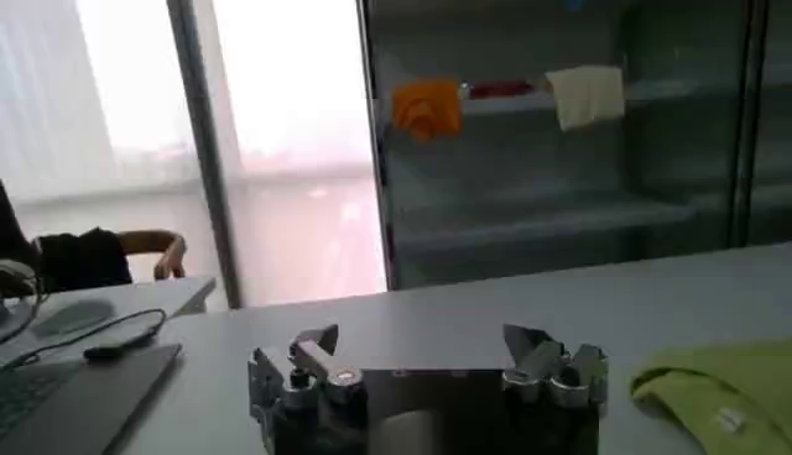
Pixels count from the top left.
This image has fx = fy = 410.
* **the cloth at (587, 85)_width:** 19.2 cm
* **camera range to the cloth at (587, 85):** 110.8 cm
